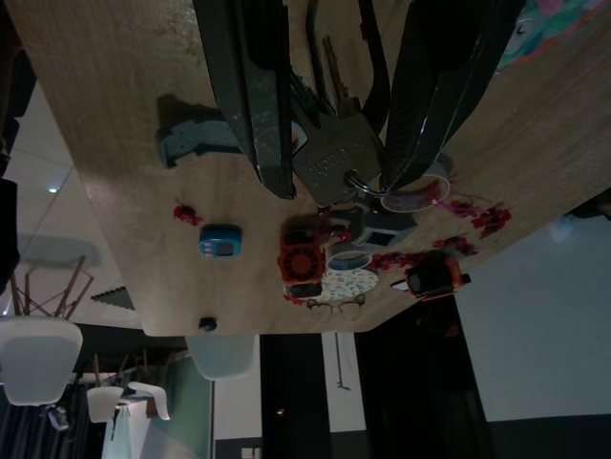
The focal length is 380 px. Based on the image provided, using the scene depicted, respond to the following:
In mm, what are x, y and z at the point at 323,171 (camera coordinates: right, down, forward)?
(5, -17, 101)

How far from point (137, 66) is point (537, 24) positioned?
11.15 inches

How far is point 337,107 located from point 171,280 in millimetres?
622

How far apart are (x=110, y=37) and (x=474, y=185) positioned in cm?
42.3

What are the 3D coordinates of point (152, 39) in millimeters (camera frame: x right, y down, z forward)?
(-111, -141, 272)

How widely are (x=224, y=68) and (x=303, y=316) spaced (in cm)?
87.8

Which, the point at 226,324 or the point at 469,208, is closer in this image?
the point at 469,208

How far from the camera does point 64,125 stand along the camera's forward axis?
0.333m

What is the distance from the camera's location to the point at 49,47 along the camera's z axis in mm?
269

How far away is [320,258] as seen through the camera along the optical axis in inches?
20.23

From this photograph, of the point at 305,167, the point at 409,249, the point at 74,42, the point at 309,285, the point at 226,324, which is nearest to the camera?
the point at 305,167

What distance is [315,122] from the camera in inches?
3.73

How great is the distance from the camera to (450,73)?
0.067 metres

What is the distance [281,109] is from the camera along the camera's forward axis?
7.2cm

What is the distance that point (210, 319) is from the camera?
2.874 feet

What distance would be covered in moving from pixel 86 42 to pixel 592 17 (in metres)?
0.378

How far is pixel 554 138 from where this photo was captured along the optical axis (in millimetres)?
413

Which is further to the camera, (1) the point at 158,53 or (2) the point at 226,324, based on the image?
(2) the point at 226,324

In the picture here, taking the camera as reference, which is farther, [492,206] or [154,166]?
[492,206]

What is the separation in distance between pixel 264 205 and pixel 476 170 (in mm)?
261

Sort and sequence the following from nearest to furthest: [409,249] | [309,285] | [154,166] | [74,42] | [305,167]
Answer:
[305,167], [74,42], [154,166], [309,285], [409,249]

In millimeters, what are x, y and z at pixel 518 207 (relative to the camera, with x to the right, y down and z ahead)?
(309, -41, 548)

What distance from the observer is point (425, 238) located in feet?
1.997
